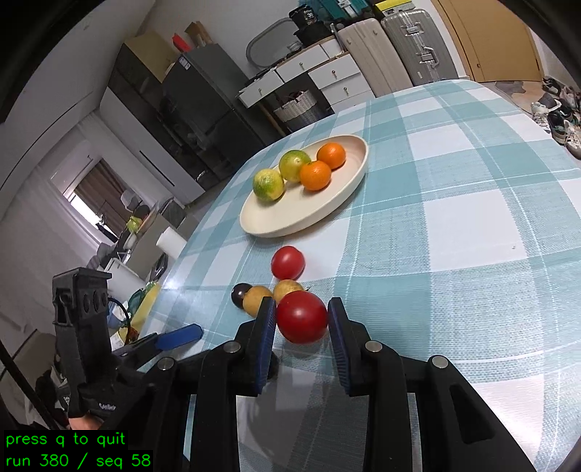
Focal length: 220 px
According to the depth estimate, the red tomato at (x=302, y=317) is one hundred seven millimetres from the camera.
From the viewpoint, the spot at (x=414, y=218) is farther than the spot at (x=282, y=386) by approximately twenty-seven millimetres.
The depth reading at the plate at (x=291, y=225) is two hundred twenty millimetres.
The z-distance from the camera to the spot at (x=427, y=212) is one hundred sixty-three millimetres.
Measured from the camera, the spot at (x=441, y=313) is one hundred twelve millimetres away.
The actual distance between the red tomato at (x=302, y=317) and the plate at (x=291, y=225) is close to one hundred twenty-seven millimetres.
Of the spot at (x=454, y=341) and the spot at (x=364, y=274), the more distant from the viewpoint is the spot at (x=364, y=274).
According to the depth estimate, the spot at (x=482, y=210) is one hundred thirty millimetres from the camera.
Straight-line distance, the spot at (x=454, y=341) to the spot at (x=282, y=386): one hundred nineteen millimetres.
